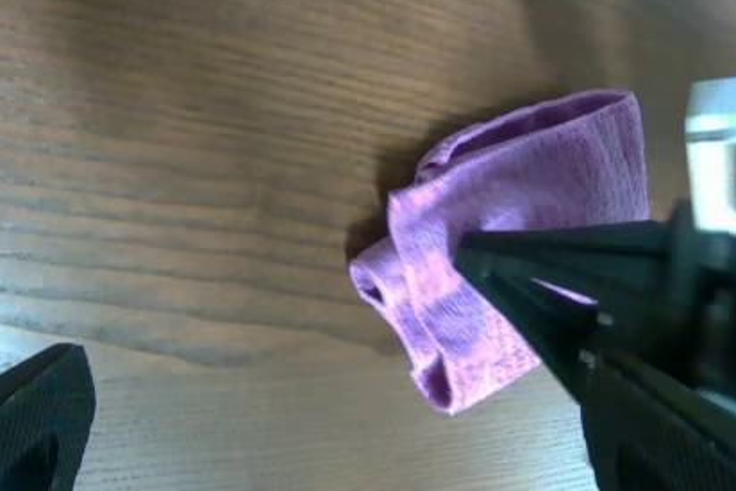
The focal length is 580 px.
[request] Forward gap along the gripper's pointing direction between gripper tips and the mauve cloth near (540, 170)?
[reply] Still 0.177 m.
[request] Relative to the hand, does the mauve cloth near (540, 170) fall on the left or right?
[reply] Right, that's it.
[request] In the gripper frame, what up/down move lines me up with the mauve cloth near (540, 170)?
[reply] Shift 0.049 m down.
